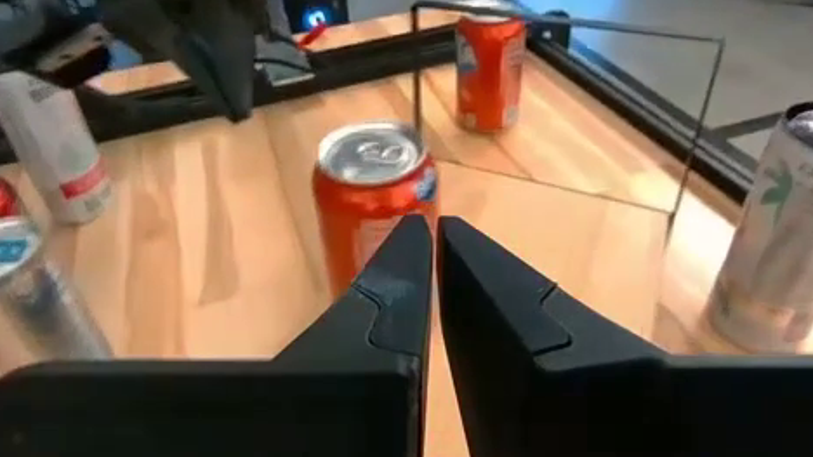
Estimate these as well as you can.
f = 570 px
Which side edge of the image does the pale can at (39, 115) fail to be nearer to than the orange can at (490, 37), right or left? right
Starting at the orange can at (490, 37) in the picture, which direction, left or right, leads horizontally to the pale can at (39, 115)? left
